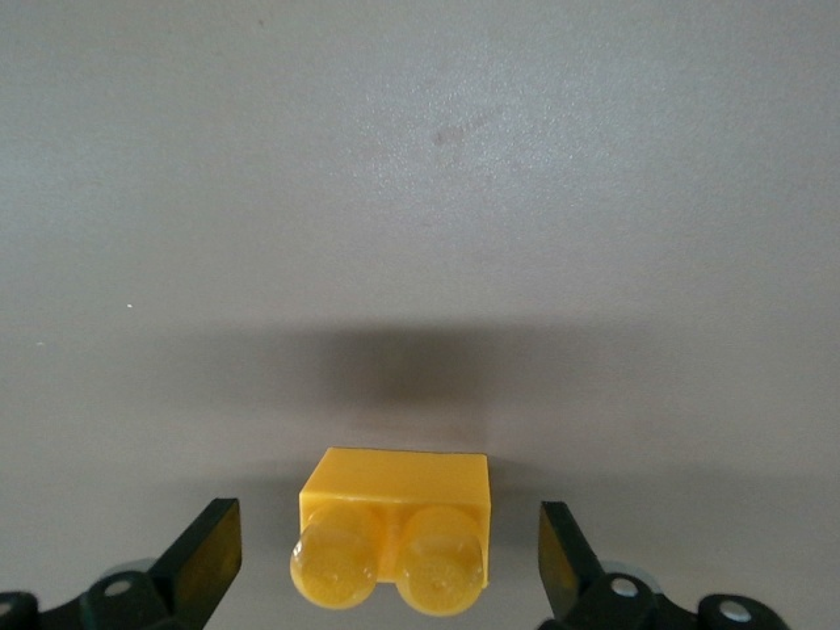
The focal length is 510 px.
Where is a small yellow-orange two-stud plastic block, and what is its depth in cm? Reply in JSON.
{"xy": [400, 517], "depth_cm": 16.1}
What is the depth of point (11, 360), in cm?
19.9
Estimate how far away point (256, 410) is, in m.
0.196
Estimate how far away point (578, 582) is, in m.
0.113
